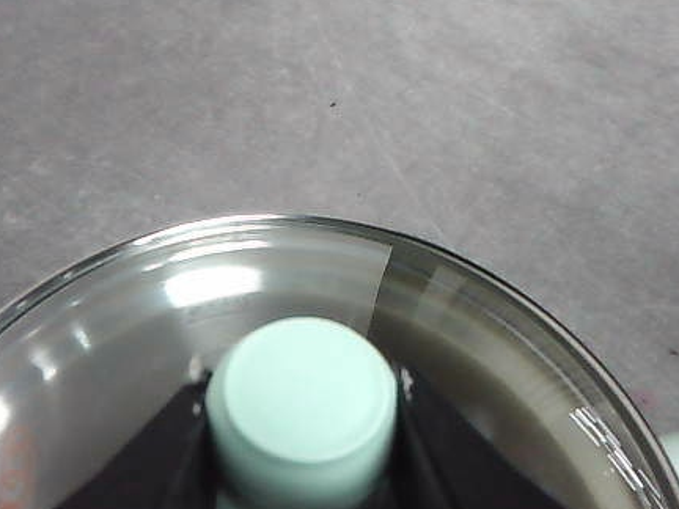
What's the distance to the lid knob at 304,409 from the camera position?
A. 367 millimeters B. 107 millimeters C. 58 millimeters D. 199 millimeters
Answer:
B. 107 millimeters
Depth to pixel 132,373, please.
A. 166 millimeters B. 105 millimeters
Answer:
A. 166 millimeters
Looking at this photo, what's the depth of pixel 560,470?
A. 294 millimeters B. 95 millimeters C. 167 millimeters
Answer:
C. 167 millimeters
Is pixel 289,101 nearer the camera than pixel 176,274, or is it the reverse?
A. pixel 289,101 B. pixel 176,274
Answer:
B. pixel 176,274
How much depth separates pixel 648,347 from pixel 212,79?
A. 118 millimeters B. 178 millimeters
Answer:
A. 118 millimeters
